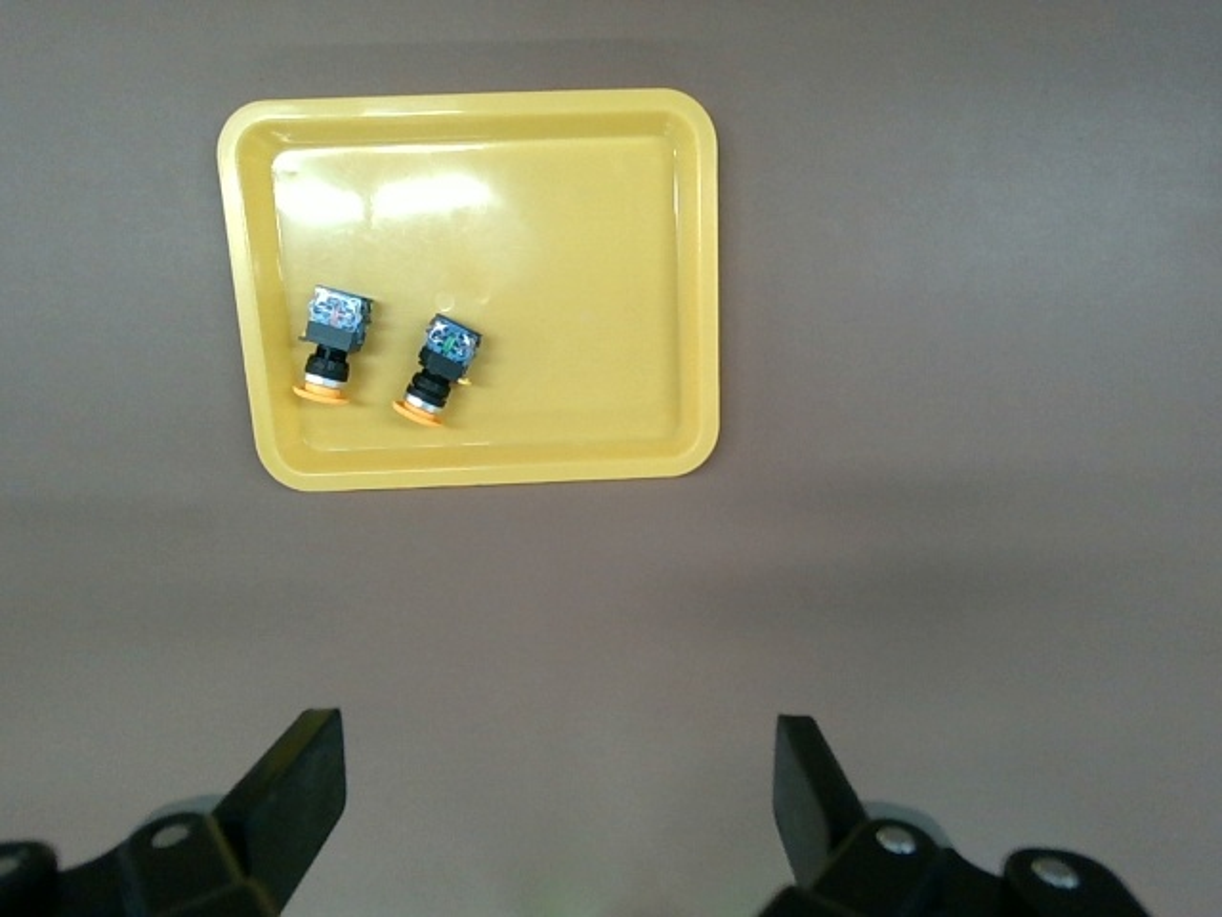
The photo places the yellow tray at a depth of 0.530 meters.
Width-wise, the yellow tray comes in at 0.334 meters.
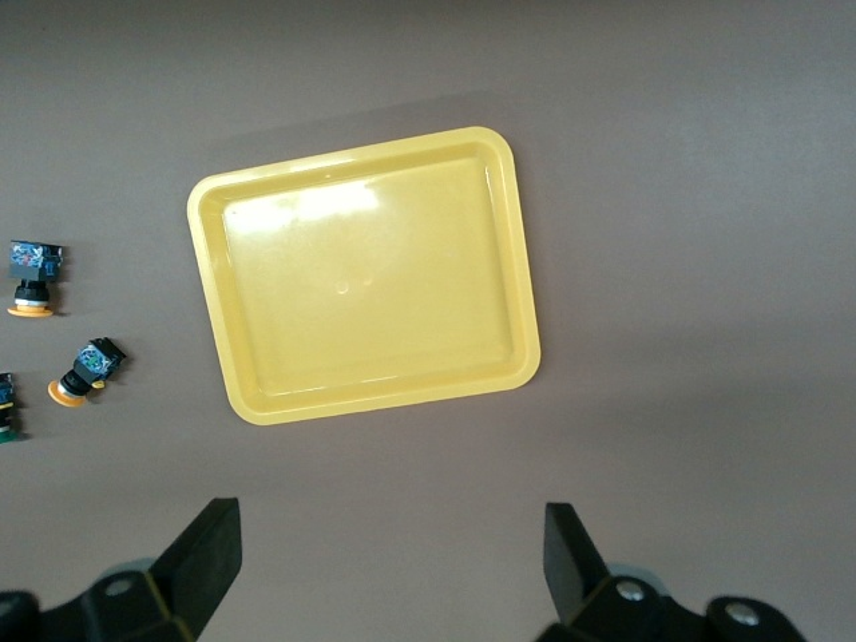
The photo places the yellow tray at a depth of 0.553 meters.
